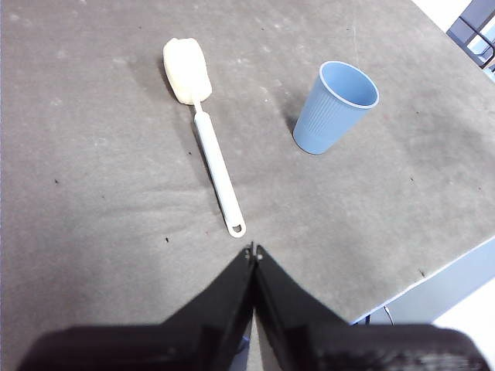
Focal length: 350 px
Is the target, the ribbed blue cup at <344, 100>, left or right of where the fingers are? Right
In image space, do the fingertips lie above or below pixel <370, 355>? Above
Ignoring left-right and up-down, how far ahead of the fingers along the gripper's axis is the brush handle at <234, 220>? 23.2cm
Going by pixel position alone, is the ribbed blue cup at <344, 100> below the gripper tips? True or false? False
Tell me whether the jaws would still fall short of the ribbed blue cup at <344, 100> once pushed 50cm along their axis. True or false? False
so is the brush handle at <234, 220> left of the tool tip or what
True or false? True
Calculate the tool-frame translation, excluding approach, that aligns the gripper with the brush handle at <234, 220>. Left by 2.0cm; down by 9.8cm
